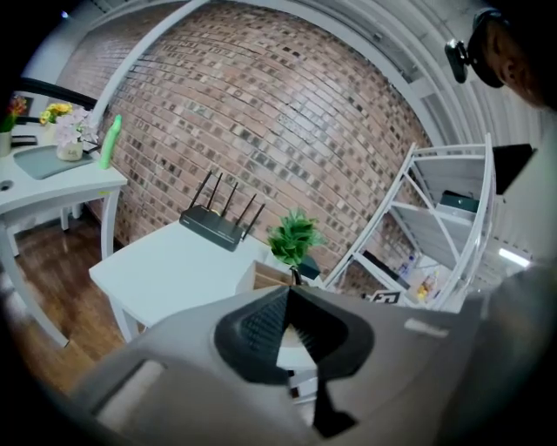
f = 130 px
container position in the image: (263, 276)
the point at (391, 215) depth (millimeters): 819
